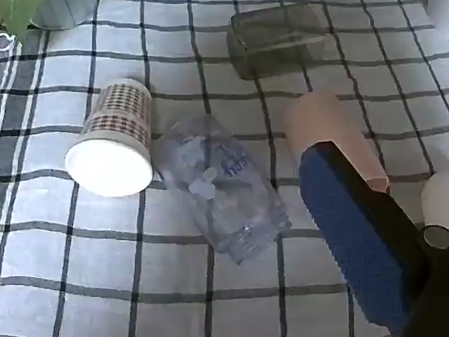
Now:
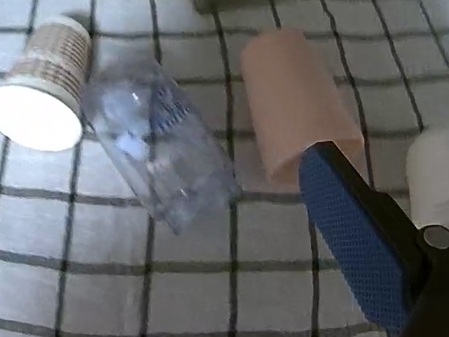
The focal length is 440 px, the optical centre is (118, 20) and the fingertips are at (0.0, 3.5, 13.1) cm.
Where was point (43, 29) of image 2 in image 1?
[113, 89]
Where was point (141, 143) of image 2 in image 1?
[212, 188]
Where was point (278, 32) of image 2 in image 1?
[312, 94]
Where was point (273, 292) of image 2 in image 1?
[317, 311]
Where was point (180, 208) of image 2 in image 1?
[241, 243]
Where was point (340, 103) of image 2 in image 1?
[369, 156]
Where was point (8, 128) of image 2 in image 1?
[86, 176]
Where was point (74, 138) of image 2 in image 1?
[142, 186]
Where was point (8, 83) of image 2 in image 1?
[91, 137]
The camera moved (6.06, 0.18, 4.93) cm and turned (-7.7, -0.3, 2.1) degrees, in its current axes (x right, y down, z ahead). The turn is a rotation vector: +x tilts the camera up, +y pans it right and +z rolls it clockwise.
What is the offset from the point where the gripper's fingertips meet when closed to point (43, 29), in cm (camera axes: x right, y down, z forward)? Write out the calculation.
In image 1: (113, 89)
Lens distortion: small
With the camera's turn undone = (113, 89) rotated by (7.7, 0.3, -2.1) degrees = (117, 29)
Shift in x = 117 − 43 = 74 px
Pixels from centre = 117 − 118 = -1 px
Depth = (focal length × move right − pixels from centre × move ahead) / shift = (440 × 6.06 − (-1) × 4.93) / 74 = (2666.4 − (-4.93)) / 74 = 2671.33 / 74 = 36.1 cm
Right of the camera = (x − centre x) × depth / focal length = (43 − 118) × 36.1 / 440 = -6.2 cm
Down from the camera = (y − centre y) × depth / focal length = (29 − 20) × 36.1 / 440 = 0.7 cm
From the fingertips = (right, down, depth) − fingertips = (-6.2, 0.7, 36.1) − (0.0, 3.5, 13.1) = (-6.2, -2.8, 23.0) cm
If I closed now, would that point be between the fingertips? no
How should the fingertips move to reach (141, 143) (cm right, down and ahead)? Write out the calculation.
In image 1: (212, 188)
Lens distortion: too large to triangulate
Depth by eye ≈ 27.1 cm
Right of the camera ≈ 1.4 cm
Down from the camera ≈ 7.8 cm
From the fingertips = (right, down, depth) − fingertips = (1.4, 7.8, 27.1) − (0.0, 3.5, 13.1) = (1.4, 4.3, 14.0) cm
If I closed now, would that point be between the fingertips? no
